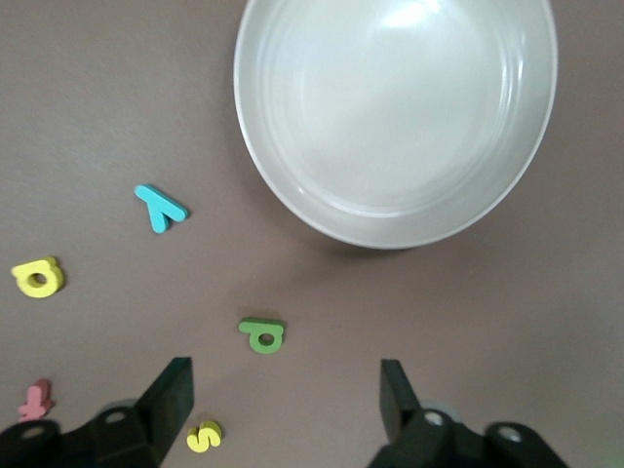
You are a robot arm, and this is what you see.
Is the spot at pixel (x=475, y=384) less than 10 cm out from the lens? no
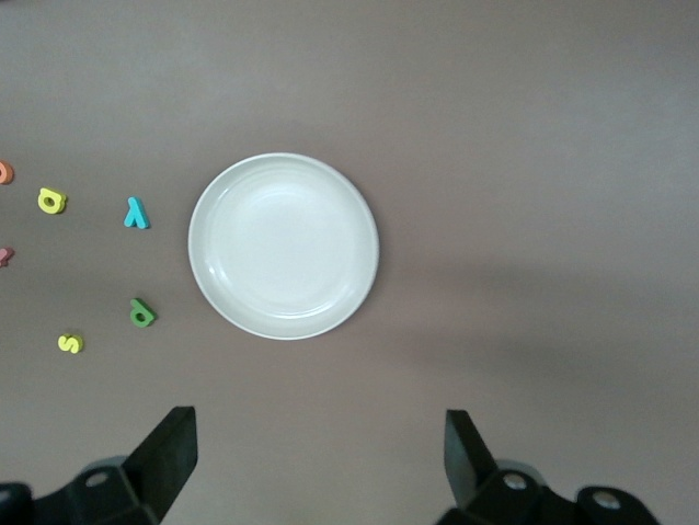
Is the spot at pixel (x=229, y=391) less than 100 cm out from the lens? yes
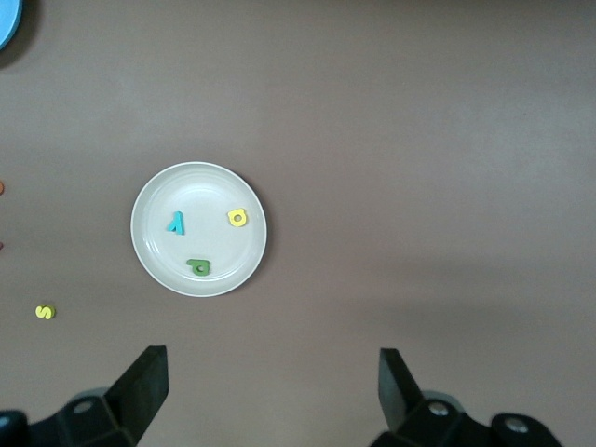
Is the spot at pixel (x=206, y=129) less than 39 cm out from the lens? no
